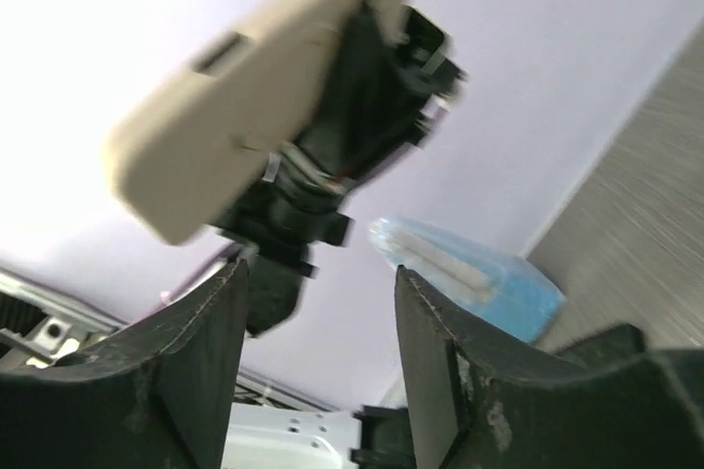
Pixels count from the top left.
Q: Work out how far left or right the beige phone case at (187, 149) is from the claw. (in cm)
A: Left: 4.1 cm.
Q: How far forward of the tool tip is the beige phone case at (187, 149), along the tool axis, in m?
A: 0.027 m.
